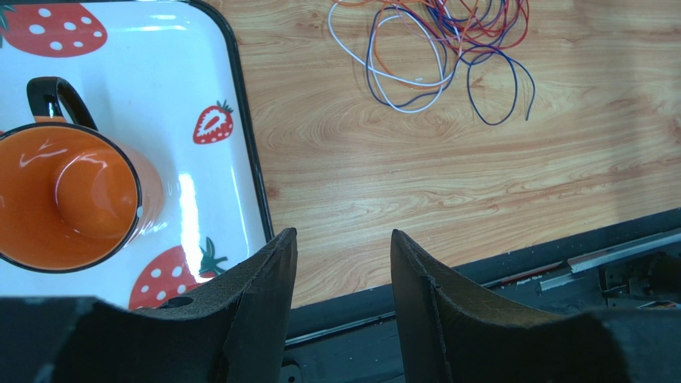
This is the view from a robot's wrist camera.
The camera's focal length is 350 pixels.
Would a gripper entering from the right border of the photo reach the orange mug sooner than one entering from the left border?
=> no
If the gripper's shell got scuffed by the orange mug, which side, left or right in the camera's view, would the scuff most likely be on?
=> left
